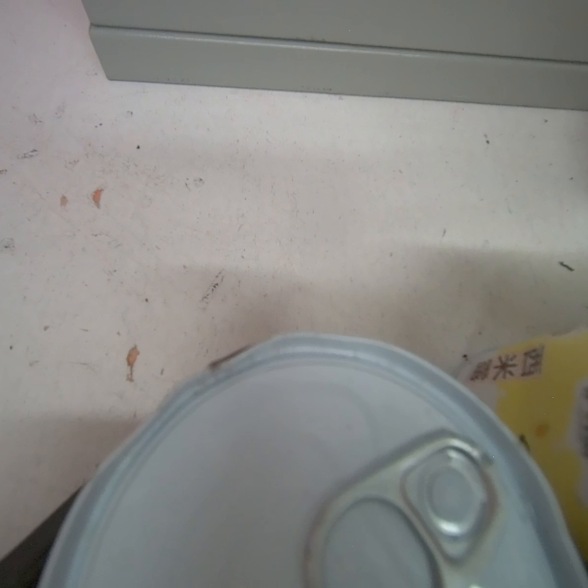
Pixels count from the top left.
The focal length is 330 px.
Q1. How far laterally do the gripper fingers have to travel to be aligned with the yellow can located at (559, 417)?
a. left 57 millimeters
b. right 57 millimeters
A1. b

